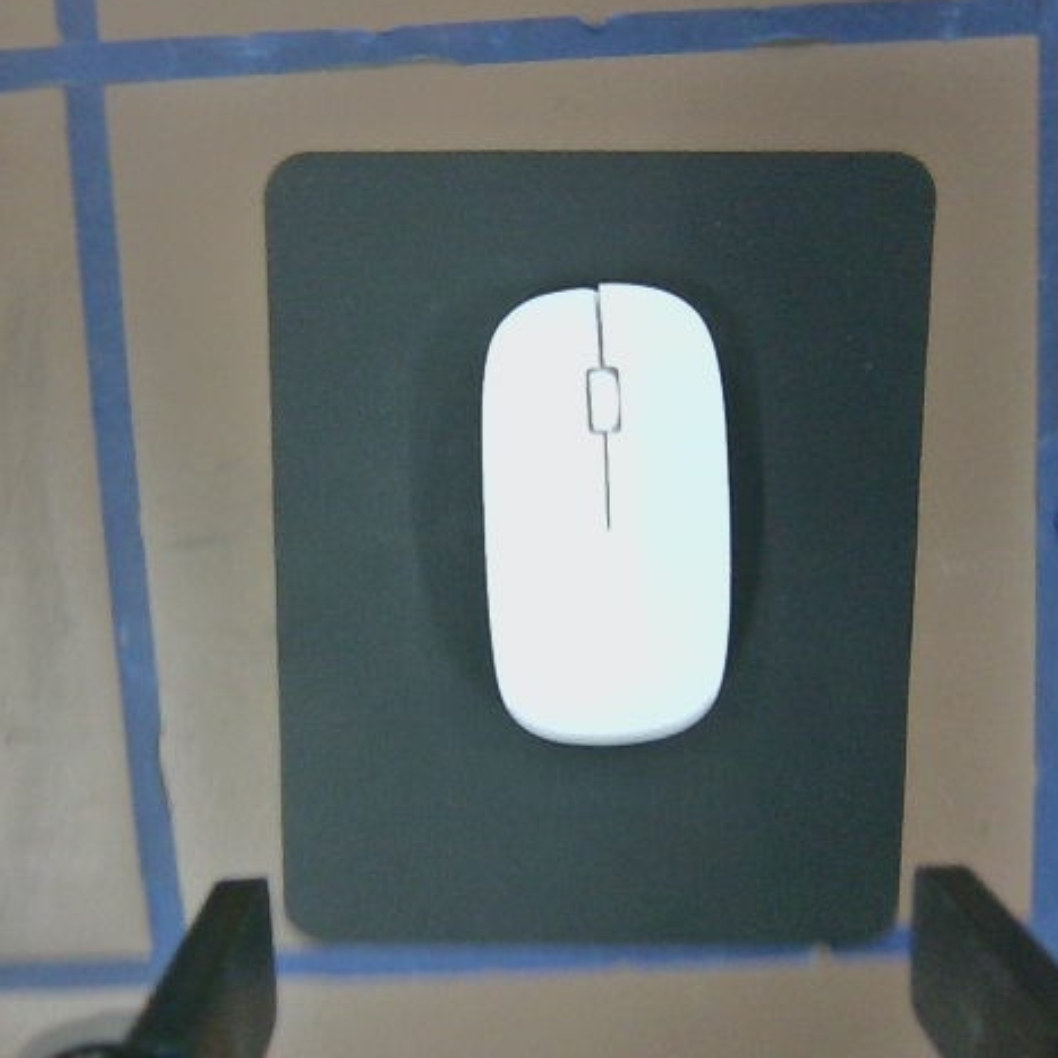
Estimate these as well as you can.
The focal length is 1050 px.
Q1. How much distance separates the camera from the mouse at [606, 436]? (Unit: m)
A1. 0.249 m.

Q2. How long do you think the mouse at [606, 436] is? (Unit: m)
A2. 0.113 m.

Q3. Any idea how wide the mouse at [606, 436] is? (Unit: m)
A3. 0.059 m.

